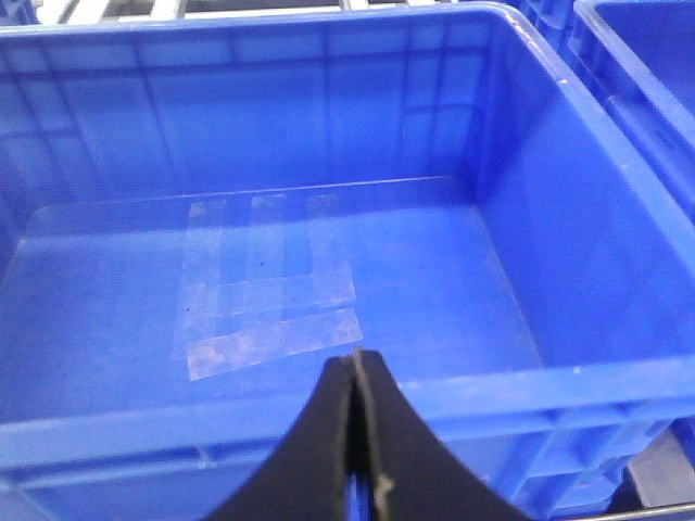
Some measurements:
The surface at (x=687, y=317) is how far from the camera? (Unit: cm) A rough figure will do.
23 centimeters
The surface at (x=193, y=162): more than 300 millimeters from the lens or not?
yes
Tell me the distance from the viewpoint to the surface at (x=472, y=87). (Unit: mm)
448 millimeters
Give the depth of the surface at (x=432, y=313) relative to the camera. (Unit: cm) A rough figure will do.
40 centimeters
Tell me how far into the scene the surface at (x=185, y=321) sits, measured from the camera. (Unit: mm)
397 millimeters
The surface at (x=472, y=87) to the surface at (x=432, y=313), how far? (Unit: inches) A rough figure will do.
8 inches
